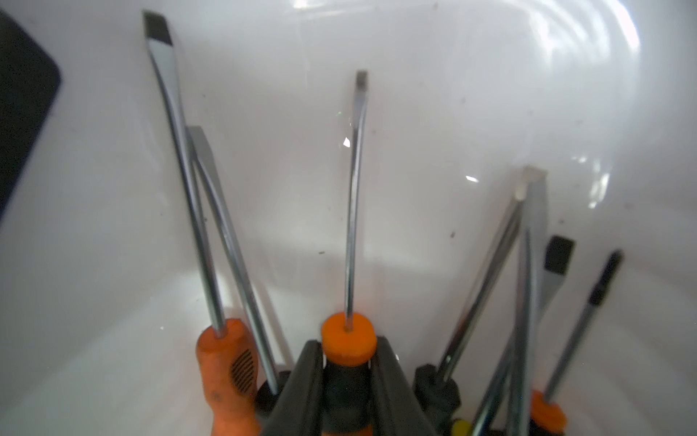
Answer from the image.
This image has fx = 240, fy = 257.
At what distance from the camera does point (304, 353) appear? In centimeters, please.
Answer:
8.3
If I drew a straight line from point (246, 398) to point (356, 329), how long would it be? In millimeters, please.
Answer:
49
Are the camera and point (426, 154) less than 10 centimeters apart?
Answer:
Yes.
